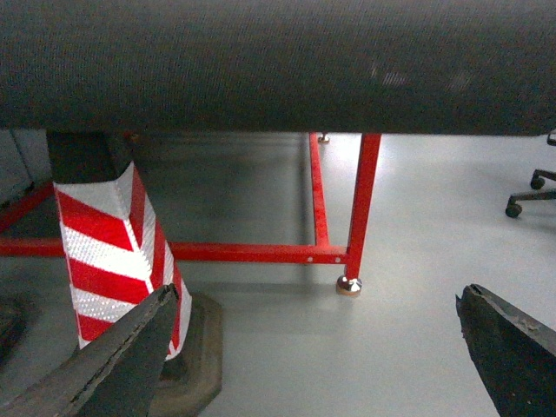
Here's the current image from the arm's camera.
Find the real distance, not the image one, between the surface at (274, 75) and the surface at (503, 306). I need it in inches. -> Best guess: 5.8 in.
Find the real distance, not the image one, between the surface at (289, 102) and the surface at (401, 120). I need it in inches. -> Best guess: 2.6 in.
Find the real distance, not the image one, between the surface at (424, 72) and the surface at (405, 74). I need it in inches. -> Best guess: 0.4 in.
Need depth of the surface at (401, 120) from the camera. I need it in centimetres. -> It's 20.2 cm away.
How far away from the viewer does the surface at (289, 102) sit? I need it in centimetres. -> It's 19.2 cm away.
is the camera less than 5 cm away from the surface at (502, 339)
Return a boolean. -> false
